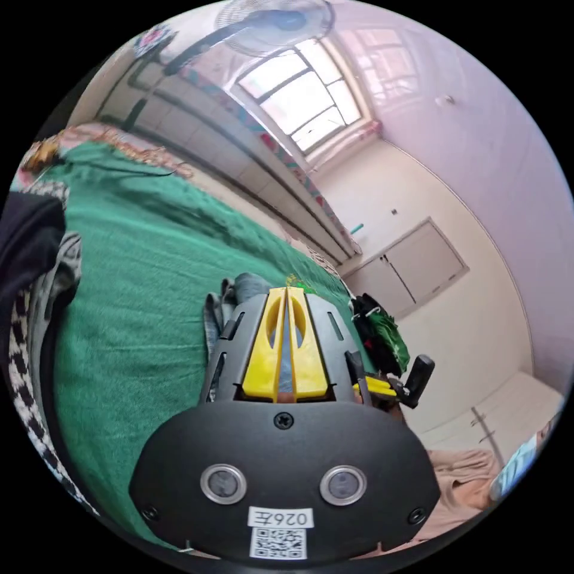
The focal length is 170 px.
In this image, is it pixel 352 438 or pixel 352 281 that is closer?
pixel 352 438

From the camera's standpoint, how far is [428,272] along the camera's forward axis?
290.8cm

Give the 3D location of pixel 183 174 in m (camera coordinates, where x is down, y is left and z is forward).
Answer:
(-0.543, 0.486, 0.568)

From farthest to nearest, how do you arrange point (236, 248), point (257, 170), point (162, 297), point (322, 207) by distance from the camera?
point (322, 207) > point (257, 170) > point (236, 248) > point (162, 297)

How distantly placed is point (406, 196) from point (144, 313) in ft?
16.18

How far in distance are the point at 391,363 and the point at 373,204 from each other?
398.3 cm

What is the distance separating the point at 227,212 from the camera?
65.0 centimetres

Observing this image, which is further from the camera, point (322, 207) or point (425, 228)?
point (425, 228)

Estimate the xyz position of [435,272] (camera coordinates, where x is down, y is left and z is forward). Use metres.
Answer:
(-0.445, -3.134, 2.820)

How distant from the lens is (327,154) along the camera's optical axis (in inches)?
146.36

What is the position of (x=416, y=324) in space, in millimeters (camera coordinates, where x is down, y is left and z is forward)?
(651, -2633, 2906)

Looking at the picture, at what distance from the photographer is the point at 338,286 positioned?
5.233 feet

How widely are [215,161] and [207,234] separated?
3.967ft

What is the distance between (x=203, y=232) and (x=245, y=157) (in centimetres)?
124.7

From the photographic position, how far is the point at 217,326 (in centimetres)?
34.3

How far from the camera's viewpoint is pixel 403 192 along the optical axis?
3213mm

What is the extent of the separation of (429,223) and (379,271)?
5.572ft

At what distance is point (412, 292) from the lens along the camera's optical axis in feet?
10.12

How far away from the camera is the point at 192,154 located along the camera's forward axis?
997 millimetres

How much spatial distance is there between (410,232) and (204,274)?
4.24 m

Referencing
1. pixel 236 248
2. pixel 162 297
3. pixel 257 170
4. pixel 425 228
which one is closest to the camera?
pixel 162 297

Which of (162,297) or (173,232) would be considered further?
(173,232)

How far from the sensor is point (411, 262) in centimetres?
312.5
